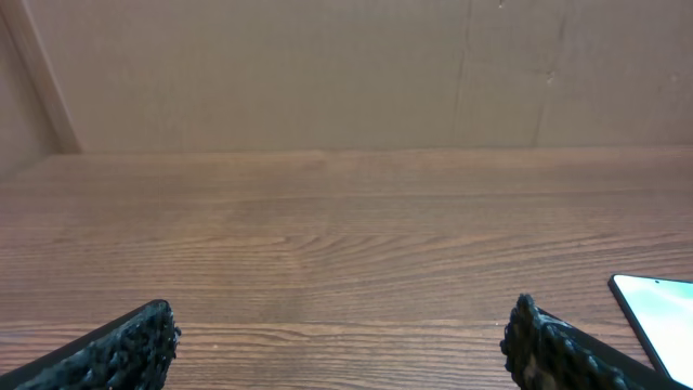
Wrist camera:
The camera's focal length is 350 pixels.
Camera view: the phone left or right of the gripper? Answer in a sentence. To grasp the phone, the jaws have to slide right.
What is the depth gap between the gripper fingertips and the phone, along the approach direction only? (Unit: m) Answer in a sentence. The forward offset of the phone from the gripper's fingertips along the gripper's axis is 0.160 m.
